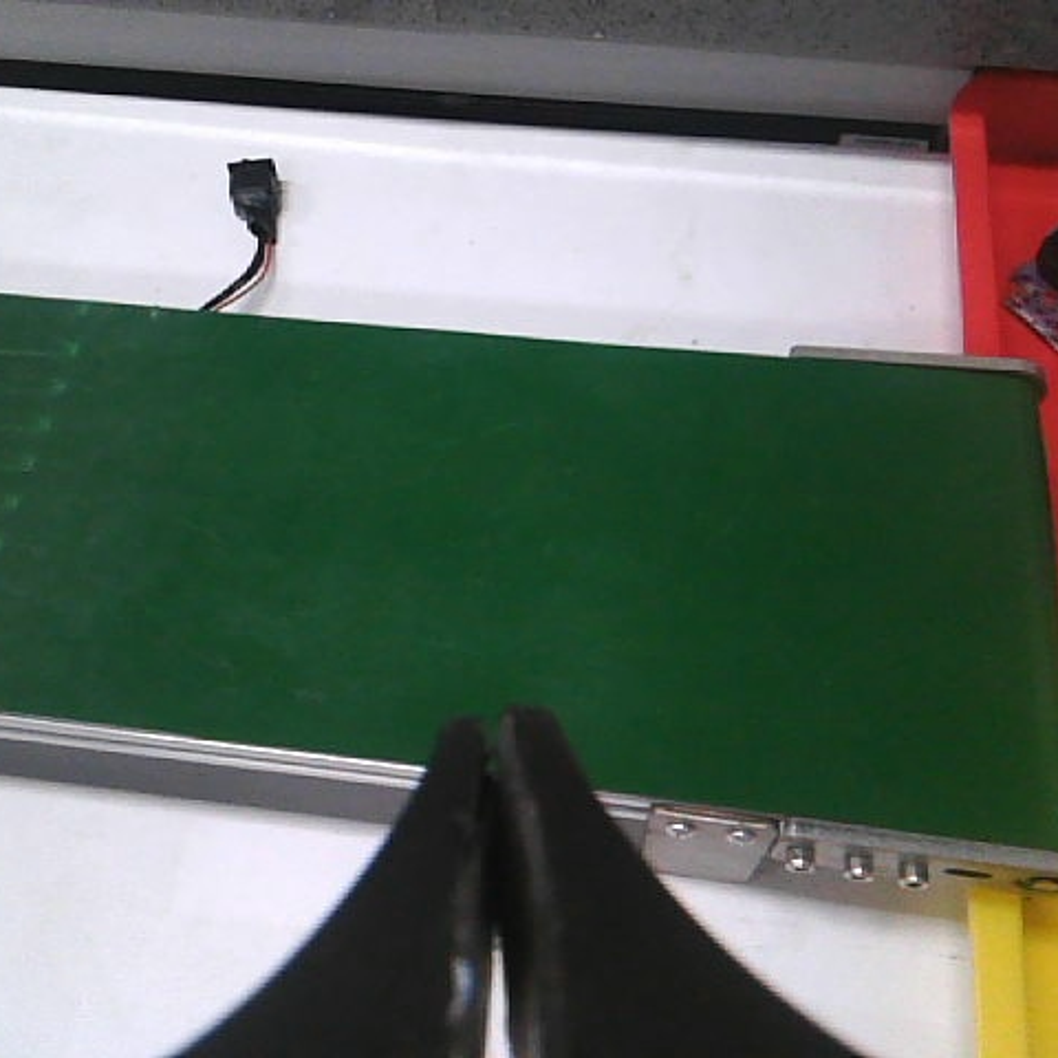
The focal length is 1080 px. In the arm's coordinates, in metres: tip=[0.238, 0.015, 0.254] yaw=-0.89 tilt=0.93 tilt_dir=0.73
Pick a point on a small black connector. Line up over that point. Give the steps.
Small black connector: pixel (256, 188)
Going straight down, the gripper lands at: (569, 1024)
Error right in the image ≈ -0.123 m
Error up in the image ≈ 0.339 m
Image right, in the arm's axes = (cos(yaw), sin(yaw)) = (cos(-0.89), sin(-0.89)) = (0.629, -0.777)
Image up, in the arm's axes = (-sin(yaw), cos(yaw)) = (0.777, 0.629)
Move = error right × image right + error up × image up = -0.123 × (0.629, -0.777) + 0.339 × (0.777, 0.629) = (0.186, 0.309) m
Target = tip + move = (0.238, 0.015) + (0.186, 0.309) = (0.424, 0.324) m
Distance to move = √(0.186² + 0.309²) = 0.361 m
Already lined up (within 0.02 m)? 0.361 ≥ 0.02, so no
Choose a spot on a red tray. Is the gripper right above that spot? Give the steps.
Red tray: pixel (1019, 126)
Going straight down, the gripper lands at: (569, 1024)
Error right in the image ≈ 0.201 m
Error up in the image ≈ 0.340 m
Image right, in the arm's axes = (cos(yaw), sin(yaw)) = (cos(-0.89), sin(-0.89)) = (0.629, -0.777)
Image up, in the arm's axes = (-sin(yaw), cos(yaw)) = (0.777, 0.629)
Move = error right × image right + error up × image up = 0.201 × (0.629, -0.777) + 0.340 × (0.777, 0.629) = (0.391, 0.058) m
Target = tip + move = (0.238, 0.015) + (0.391, 0.058) = (0.629, 0.073) m
Distance to move = √(0.391² + 0.058²) = 0.395 m
Lined up (within 0.02 m)? 0.395 ≥ 0.02, so no
